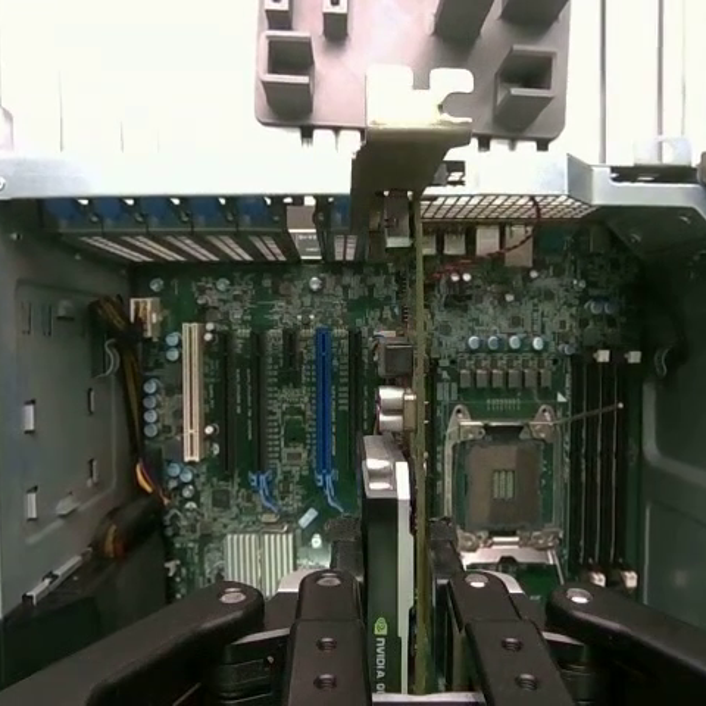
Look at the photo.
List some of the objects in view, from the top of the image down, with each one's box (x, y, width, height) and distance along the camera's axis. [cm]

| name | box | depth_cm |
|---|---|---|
| blue plastic part | [329, 197, 21, 34] | 25.1 |
| blue plastic part | [190, 197, 42, 30] | 24.8 |
| blue plastic part | [138, 197, 41, 28] | 25.0 |
| blue plastic part | [237, 197, 35, 30] | 24.9 |
| blue plastic part | [44, 199, 41, 25] | 24.5 |
| blue plastic part | [91, 199, 34, 23] | 24.5 |
| green motherboard | [137, 227, 501, 370] | 36.4 |
| blue plastic part | [315, 328, 29, 185] | 35.6 |
| blue plastic part | [249, 471, 30, 44] | 35.5 |

